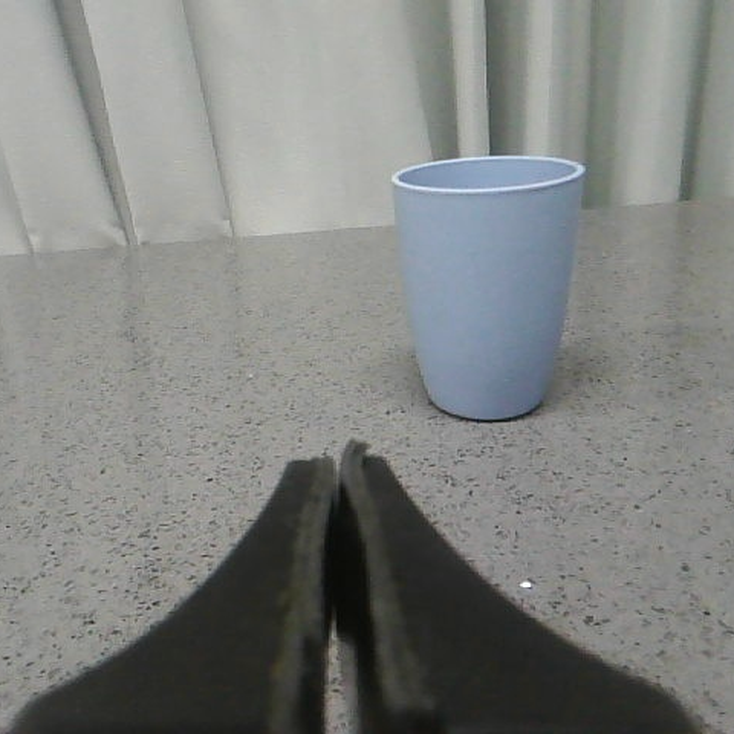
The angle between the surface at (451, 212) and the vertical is 3°.
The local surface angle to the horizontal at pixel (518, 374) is 80°.
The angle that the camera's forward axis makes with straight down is 66°.
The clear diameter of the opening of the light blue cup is 7.5 cm.
